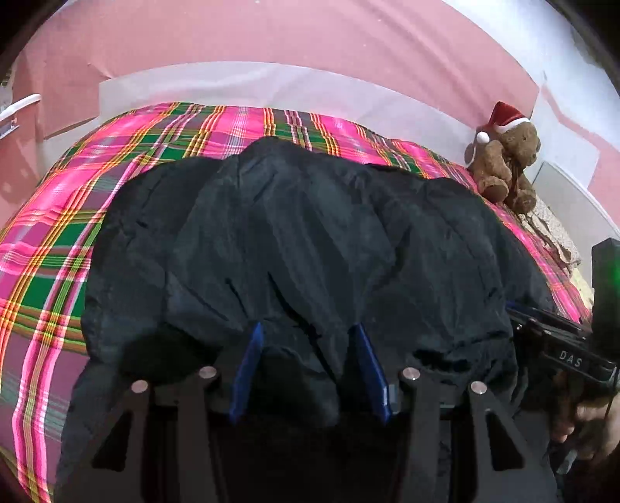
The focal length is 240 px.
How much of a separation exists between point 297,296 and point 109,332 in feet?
0.326

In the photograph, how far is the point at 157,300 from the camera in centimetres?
10.5

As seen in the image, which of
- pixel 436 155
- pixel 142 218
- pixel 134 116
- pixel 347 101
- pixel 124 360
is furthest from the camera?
pixel 436 155

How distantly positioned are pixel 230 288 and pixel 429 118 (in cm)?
90.7

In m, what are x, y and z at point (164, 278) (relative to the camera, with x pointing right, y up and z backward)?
(-0.077, -0.007, -0.112)

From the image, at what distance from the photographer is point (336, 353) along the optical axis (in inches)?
4.14

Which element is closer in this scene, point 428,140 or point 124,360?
point 124,360

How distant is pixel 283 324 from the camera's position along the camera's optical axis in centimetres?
11.1

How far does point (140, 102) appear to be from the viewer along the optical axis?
473 mm

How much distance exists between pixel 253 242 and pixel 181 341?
0.064 meters

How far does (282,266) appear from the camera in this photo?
0.388 feet

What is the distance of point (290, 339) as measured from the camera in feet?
0.353

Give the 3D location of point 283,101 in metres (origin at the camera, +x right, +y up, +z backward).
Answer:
(-0.070, 0.494, -0.591)

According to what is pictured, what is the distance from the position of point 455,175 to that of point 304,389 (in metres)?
0.831

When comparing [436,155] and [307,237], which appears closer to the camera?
[307,237]

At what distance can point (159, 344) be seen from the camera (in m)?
0.094

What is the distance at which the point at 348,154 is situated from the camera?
0.467 metres
